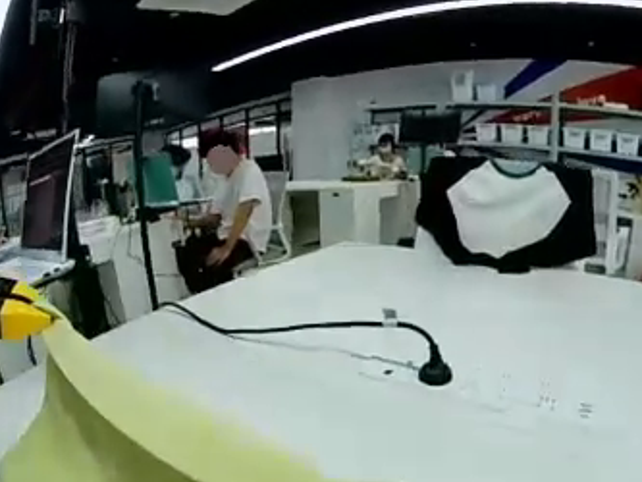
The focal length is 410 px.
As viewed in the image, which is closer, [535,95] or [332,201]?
[332,201]

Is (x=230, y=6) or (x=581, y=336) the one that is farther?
(x=230, y=6)

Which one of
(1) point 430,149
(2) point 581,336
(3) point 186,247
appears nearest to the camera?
(2) point 581,336

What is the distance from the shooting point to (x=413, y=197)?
13.897 ft

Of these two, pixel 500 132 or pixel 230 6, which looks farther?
pixel 500 132

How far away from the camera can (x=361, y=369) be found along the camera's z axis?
454 millimetres

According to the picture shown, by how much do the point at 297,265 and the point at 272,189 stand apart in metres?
1.735

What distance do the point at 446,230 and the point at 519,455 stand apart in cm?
78.2

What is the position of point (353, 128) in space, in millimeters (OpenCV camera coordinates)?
(452, -1783, 6237)

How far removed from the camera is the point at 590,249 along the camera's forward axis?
2.617 feet

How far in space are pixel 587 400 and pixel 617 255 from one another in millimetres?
2254

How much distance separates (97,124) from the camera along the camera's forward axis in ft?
5.981

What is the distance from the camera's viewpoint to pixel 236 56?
4911mm

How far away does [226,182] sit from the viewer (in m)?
2.393

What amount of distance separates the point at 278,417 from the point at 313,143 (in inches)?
260.47

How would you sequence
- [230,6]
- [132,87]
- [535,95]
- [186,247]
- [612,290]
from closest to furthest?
[612,290]
[132,87]
[186,247]
[230,6]
[535,95]

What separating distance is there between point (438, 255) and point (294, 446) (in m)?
0.740

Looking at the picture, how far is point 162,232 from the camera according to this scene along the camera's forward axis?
2.220 meters

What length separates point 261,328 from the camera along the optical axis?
0.554 meters

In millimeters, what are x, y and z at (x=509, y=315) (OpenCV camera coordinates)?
(292, 110, 575)

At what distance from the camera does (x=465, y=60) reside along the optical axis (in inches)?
197.02

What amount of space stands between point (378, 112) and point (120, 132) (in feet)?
15.434

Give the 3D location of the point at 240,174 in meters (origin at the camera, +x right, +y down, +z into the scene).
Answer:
(-0.482, -0.398, 2.353)
